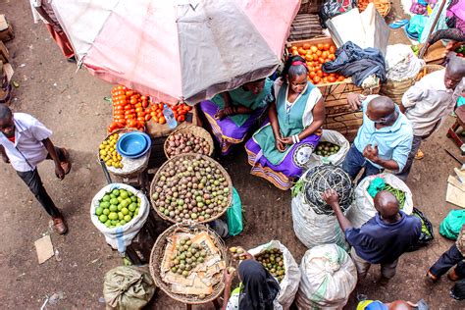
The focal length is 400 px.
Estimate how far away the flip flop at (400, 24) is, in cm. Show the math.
Edges: (389, 26), (408, 22)
Real size ≈ 34.6 cm
Apparent size = √((408 - 389)² + (26 - 22)²) = 19 px
Distance from the camera = focal length · real size / apparent size = 400 · 34.6 / 19 = 728.4 cm
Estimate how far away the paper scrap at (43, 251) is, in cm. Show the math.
Edges: (41, 237), (47, 260)
Real size ≈ 28.8 cm
Apparent size = √((47 - 41)² + (260 - 237)²) = 24 px
Distance from the camera = focal length · real size / apparent size = 400 · 28.8 / 24 = 480.0 cm
